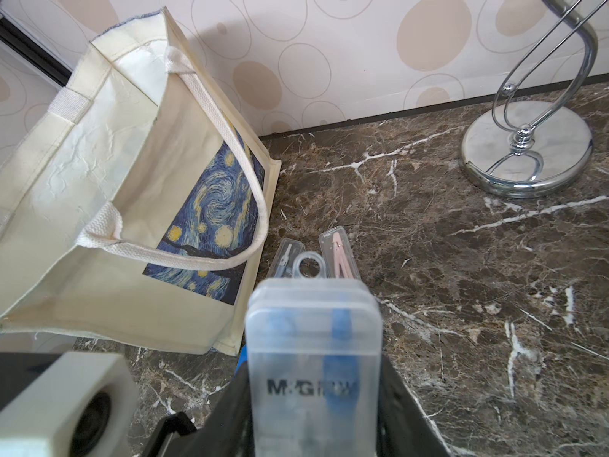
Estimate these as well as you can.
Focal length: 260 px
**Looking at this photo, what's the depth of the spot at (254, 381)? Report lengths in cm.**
8.0 cm

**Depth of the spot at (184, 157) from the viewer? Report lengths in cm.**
27.8 cm

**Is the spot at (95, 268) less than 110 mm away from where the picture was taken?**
no

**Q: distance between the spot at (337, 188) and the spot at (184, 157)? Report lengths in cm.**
26.2 cm

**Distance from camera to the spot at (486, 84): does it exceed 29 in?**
no

